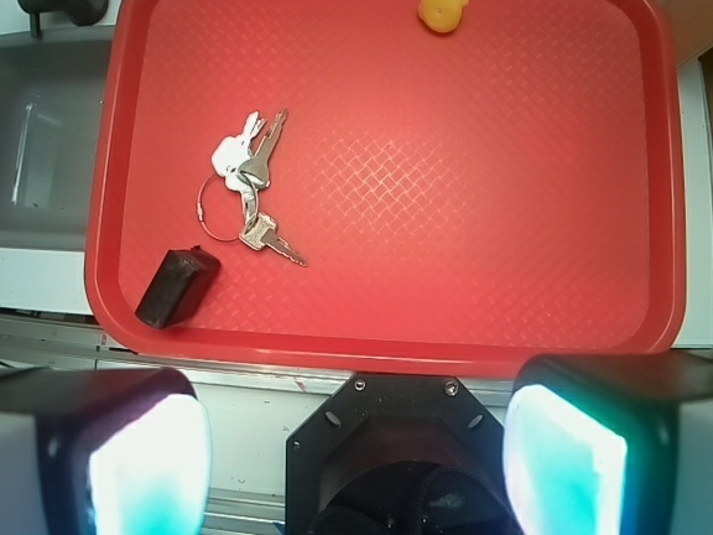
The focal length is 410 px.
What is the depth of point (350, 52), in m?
0.308
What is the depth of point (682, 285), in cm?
27.4
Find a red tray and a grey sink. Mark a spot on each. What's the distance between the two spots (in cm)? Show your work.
Red tray: pixel (487, 252), depth ≈ 29.1 cm
Grey sink: pixel (29, 154), depth ≈ 32.2 cm
Offset across the image ≈ 37.4 cm
Depth offset = 32.2 - 29.1 = 3.1 cm
Total distance = √(offset across the image² + depth offset²) = √(37.4² + 3.1²) = 37.5 cm
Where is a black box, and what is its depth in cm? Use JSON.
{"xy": [177, 286], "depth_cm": 24.8}
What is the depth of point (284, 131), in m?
0.303
